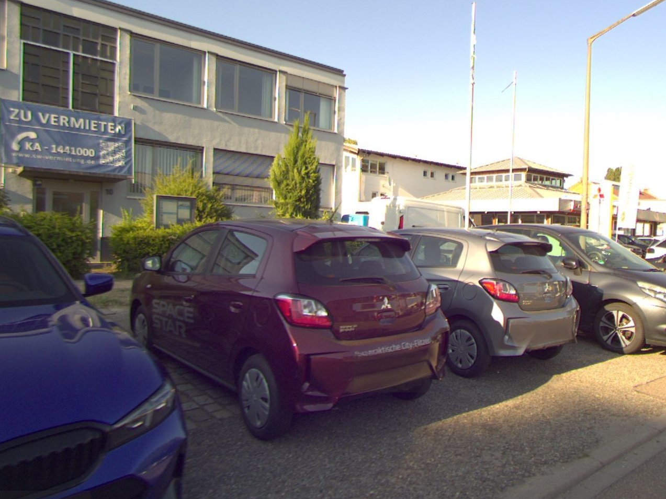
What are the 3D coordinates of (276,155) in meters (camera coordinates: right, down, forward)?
(-1.71, -2.76, 16.01)

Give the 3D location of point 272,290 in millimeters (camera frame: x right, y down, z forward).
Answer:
(-405, 267, 3581)

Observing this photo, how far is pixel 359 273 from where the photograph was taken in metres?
3.96

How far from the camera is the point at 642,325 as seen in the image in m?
6.38

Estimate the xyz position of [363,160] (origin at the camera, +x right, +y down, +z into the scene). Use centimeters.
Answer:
(265, -742, 4470)

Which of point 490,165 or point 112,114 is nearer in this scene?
point 112,114

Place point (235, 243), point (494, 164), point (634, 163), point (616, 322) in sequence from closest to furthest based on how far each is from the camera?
point (235, 243)
point (616, 322)
point (634, 163)
point (494, 164)

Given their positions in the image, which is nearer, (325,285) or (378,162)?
(325,285)

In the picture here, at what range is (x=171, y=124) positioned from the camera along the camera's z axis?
57.1ft

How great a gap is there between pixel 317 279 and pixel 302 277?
10cm

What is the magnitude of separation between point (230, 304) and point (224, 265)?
0.43 m

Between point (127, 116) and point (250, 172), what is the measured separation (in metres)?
4.52

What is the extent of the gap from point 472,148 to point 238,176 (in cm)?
908

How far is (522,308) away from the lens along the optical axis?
5.03m

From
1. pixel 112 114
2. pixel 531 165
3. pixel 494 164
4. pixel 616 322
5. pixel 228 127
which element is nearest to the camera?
pixel 616 322

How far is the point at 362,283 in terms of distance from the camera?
367 cm

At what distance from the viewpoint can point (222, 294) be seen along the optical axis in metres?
4.09

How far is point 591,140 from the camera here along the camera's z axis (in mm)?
17550

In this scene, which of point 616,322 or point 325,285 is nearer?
point 325,285

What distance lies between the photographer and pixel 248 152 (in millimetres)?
19262

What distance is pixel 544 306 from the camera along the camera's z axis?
525 centimetres

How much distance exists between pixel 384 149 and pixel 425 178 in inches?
234

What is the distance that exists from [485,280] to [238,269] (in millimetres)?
2453
